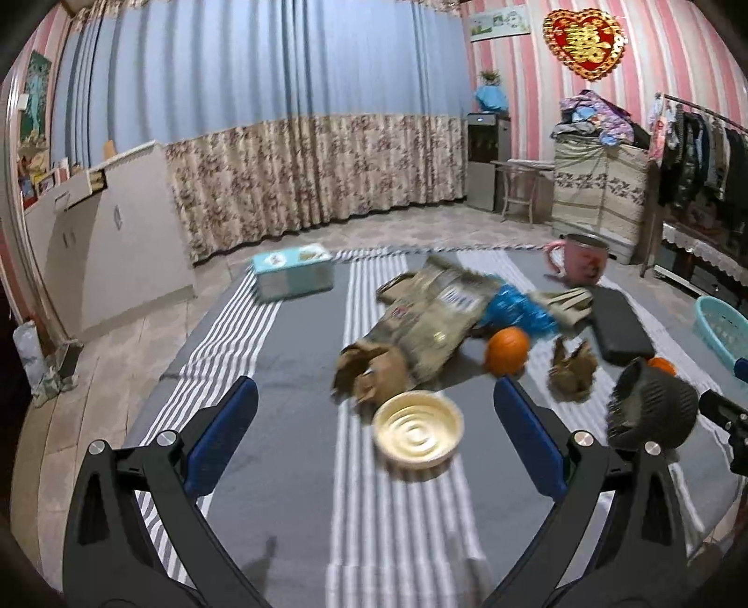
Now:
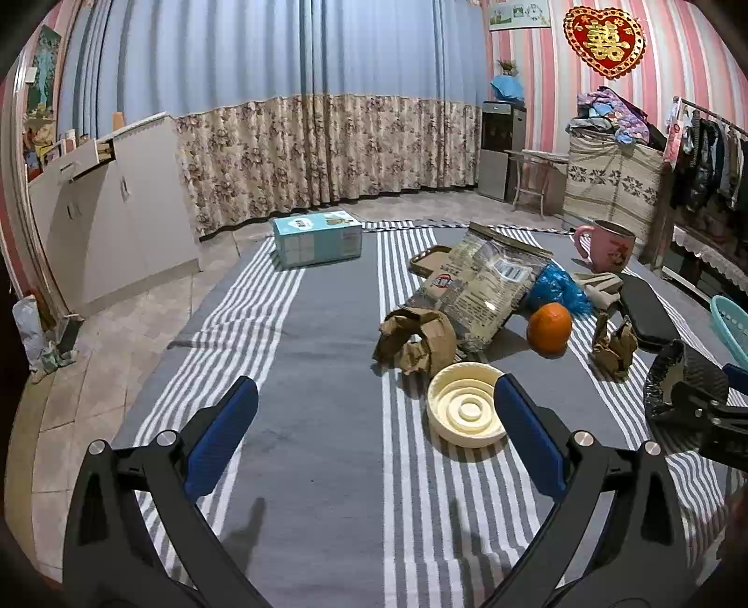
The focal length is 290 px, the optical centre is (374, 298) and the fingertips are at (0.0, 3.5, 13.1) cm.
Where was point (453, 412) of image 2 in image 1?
[399, 438]
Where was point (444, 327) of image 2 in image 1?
[392, 360]
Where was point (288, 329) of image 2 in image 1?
[262, 362]
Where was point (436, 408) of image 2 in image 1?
[384, 434]
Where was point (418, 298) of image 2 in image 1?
[376, 330]
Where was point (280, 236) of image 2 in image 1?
[256, 273]
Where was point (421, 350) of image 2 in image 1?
[370, 381]
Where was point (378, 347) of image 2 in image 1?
[336, 378]
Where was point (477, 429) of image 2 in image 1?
[421, 453]
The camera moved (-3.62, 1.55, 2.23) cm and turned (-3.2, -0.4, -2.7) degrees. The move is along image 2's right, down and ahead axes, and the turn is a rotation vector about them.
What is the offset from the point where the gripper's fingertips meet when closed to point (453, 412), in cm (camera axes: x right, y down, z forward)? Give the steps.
Same point in image 1: (399, 438)
Lens distortion: too large to triangulate
Depth by eye ~ 16.8 cm
Right of the camera ~ 5.0 cm
Down from the camera ~ 7.2 cm
Offset = (right, down, depth) - fingertips = (5.0, 7.2, 16.8) - (0.0, 3.5, 13.1) = (5.0, 3.7, 3.7) cm
Between the fingers? no
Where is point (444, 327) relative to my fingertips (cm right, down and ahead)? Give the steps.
Same point in image 1: (392, 360)
Lens distortion: small
With the camera's turn undone = (392, 360) rotated by (3.2, 0.4, 2.7) degrees = (391, 344)
Parallax in x = 391 - 444 = -53 px
Pixels from centre = 391 - 374 = 17 px
Depth = (focal length * move right - pixels from centre * move ahead) / parallax = (290 * (-3.62) - 17 * 2.23) / (-53) = (-1049.8 - 37.91) / (-53) = -1087.71 / (-53) = 20.5 cm
Right of the camera ~ 5.1 cm
Down from the camera ~ 2.2 cm
Offset = (right, down, depth) - fingertips = (5.1, 2.2, 20.5) - (0.0, 3.5, 13.1) = (5.1, -1.3, 7.4) cm
Between the fingers? no
